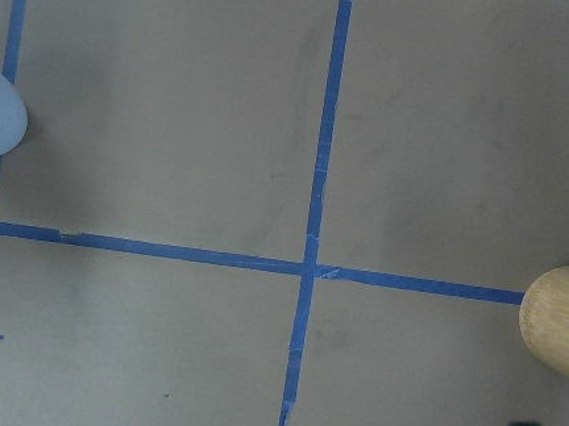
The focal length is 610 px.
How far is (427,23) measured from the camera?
0.462 metres

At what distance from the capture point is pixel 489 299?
18.38 inches

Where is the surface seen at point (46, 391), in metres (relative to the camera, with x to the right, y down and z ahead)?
(-0.180, 0.135, 0.458)

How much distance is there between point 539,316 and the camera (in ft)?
1.421

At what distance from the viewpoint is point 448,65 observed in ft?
1.519

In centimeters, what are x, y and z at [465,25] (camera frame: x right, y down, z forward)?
(13.7, -14.2, 46.3)

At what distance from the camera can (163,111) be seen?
457 mm

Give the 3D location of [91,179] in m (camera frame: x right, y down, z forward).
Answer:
(-0.145, -0.025, 0.457)

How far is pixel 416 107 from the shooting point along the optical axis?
46.3cm

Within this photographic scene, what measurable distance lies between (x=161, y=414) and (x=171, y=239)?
0.438 ft

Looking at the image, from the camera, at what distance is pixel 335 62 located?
46.0 cm

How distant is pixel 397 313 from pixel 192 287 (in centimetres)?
15.6

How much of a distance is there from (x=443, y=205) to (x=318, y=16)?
172 millimetres

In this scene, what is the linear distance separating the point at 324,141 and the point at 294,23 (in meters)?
0.092

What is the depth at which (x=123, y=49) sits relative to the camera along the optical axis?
456mm

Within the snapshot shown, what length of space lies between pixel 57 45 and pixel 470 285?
36.2 cm

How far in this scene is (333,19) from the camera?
0.460m

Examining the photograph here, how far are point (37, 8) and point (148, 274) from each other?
0.710 feet
